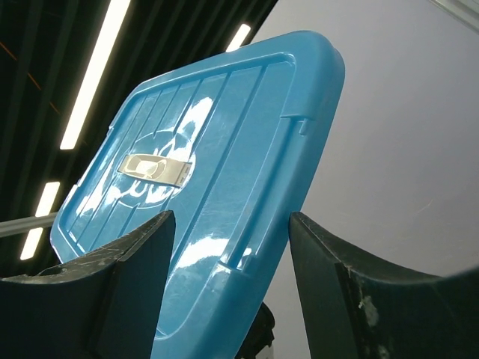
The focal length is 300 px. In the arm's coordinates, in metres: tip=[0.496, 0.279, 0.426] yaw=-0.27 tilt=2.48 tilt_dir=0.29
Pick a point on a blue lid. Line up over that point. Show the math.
Blue lid: pixel (240, 117)
Where the gripper would land: (246, 239)
Offset right in the picture ≈ 0.051 m (as if seen from straight overhead; perspective puts the point's pixel left of the landing spot)
Offset up in the picture ≈ 0.034 m
Picture right, in the arm's axes = (cos(yaw), sin(yaw)) = (cos(-0.27), sin(-0.27)) = (0.964, -0.267)
Picture up, in the arm's axes = (-sin(yaw), cos(yaw)) = (0.267, 0.964)
Move = offset right × picture right + offset up × picture up = 0.051 × (0.964, -0.267) + 0.034 × (0.267, 0.964) = (0.058, 0.019) m
New position = tip + move = (0.496, 0.279) + (0.058, 0.019) = (0.554, 0.298) m
Length of the move = √(0.058² + 0.019²) = 0.061 m
Lined up before moving (within 0.02 m)? 0.061 ≥ 0.02, so no
